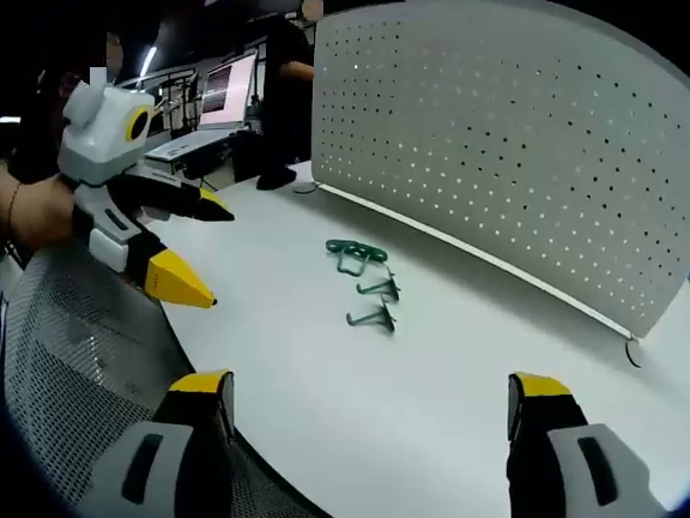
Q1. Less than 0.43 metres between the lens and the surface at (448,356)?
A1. yes

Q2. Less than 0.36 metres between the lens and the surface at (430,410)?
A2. yes

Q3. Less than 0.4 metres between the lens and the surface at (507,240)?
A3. yes

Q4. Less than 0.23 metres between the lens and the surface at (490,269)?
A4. no

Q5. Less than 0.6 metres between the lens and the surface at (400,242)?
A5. yes

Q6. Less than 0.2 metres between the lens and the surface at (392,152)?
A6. no

